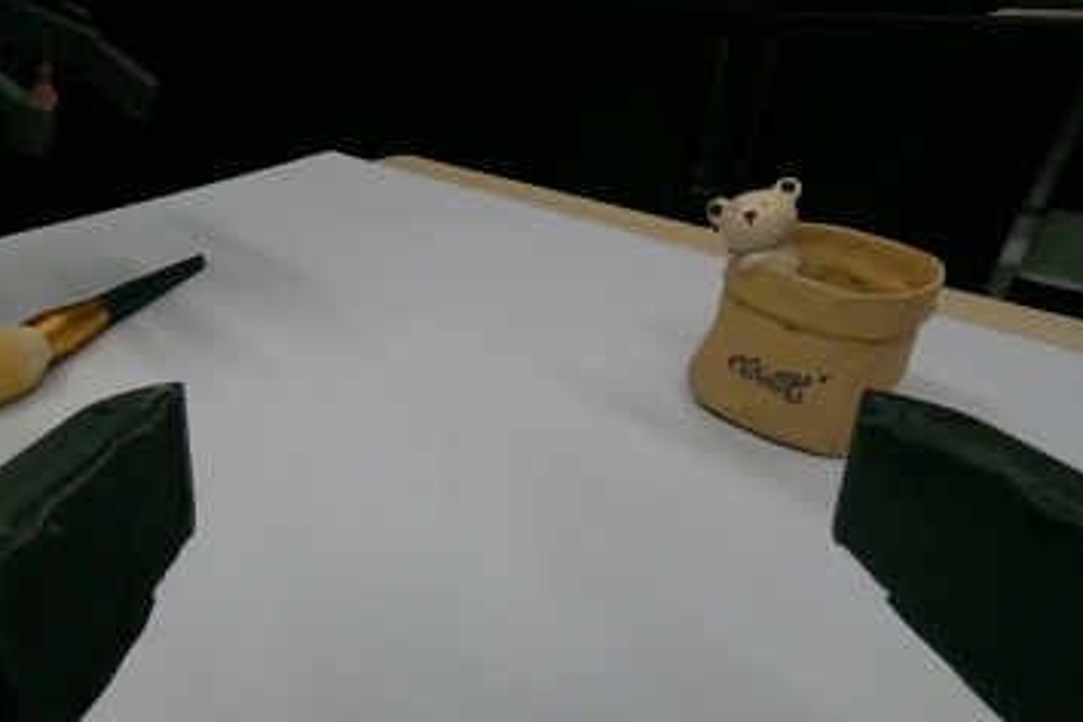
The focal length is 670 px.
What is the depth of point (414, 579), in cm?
23.1
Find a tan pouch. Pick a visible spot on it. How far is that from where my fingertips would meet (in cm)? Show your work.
Where the fingertips would meet: pixel (498, 393), depth ≈ 11.2 cm
Tan pouch: pixel (809, 341), depth ≈ 25.6 cm
Forward = object depth − fingertip depth = 25.6 − 11.2 = 14.4 cm
Right of the fingertips ≈ 13.2 cm
Down from the fingertips ≈ -1.2 cm
Straight-line distance = √(forward² + right² + down²) = √(14.4² + 13.2² + (-1.2)²) = 19.6 cm
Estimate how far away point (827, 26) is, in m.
0.900
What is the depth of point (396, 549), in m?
0.243
